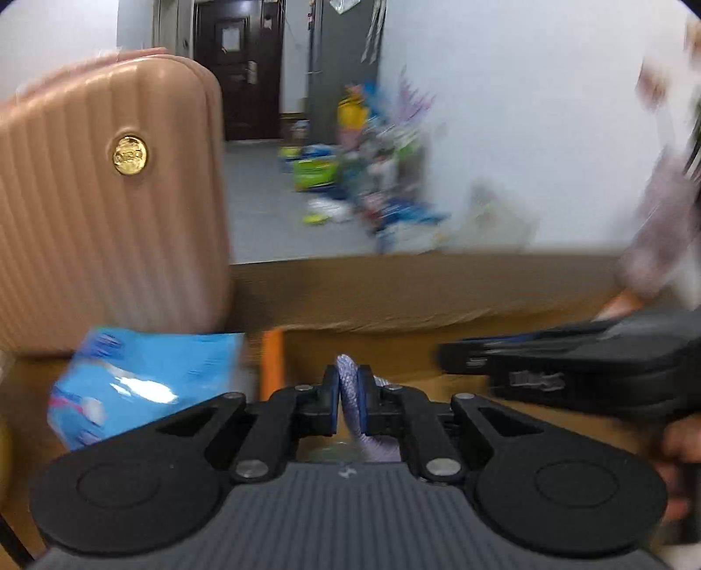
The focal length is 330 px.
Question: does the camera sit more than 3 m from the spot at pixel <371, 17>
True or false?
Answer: false

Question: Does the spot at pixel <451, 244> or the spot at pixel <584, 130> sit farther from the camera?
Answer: I think the spot at pixel <451, 244>.

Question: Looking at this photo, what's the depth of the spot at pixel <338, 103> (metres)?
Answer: Looks like 2.34 m.

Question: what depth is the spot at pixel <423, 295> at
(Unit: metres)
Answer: Roughly 0.35 m.

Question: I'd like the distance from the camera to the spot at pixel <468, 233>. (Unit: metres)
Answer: Its depth is about 1.39 m.

